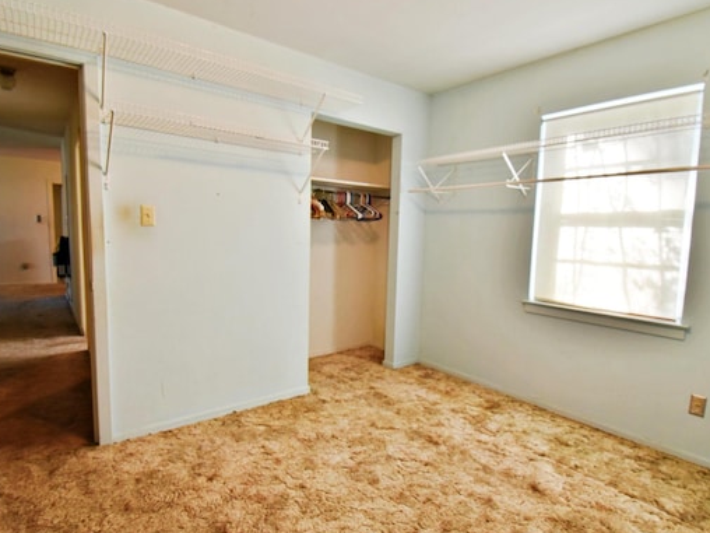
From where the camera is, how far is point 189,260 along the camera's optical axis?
2495mm

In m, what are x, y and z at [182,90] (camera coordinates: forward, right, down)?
(2.43, -0.97, -0.99)

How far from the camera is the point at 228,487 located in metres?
1.91

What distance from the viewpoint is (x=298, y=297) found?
2.99m

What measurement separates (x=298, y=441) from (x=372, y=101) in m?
2.46

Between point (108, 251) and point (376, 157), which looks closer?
point (108, 251)

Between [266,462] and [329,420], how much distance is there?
0.58 meters

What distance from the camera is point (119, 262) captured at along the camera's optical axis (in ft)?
7.47

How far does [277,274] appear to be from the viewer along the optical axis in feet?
9.43

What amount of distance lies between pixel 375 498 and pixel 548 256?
194 cm

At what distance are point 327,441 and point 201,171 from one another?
5.65ft

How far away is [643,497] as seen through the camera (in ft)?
6.26

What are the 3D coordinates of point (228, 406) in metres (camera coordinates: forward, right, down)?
(2.71, -0.81, 0.90)

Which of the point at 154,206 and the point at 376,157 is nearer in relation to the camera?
the point at 154,206

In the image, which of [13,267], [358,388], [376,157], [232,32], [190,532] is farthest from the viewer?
[13,267]

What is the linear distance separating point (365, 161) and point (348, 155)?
204 millimetres

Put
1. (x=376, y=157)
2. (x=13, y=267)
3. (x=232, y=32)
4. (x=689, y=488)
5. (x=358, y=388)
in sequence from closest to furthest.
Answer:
(x=689, y=488), (x=232, y=32), (x=358, y=388), (x=376, y=157), (x=13, y=267)

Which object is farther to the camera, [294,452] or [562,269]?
[562,269]

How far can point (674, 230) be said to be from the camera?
227 centimetres

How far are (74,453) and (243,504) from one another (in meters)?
1.03

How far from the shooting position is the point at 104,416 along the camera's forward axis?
2264mm

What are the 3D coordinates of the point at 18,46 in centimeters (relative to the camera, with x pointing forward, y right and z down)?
(197, -153, -100)

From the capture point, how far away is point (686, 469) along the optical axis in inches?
84.7
